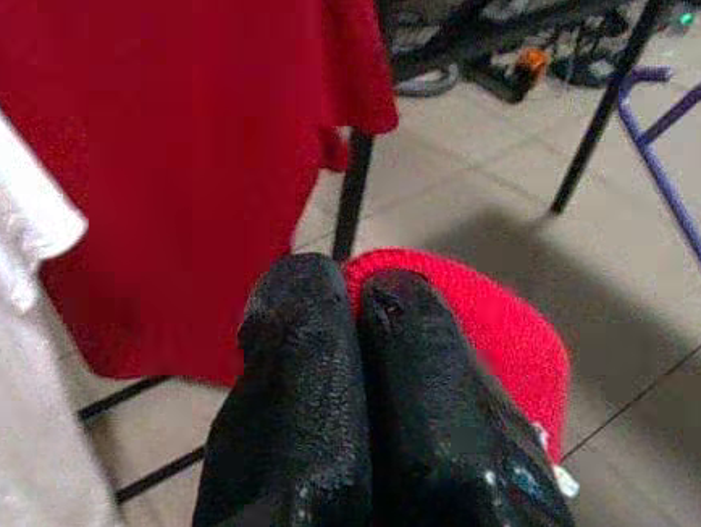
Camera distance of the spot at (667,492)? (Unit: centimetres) 96.3
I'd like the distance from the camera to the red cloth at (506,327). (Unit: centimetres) 12.3
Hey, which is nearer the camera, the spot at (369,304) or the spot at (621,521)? spot at (369,304)
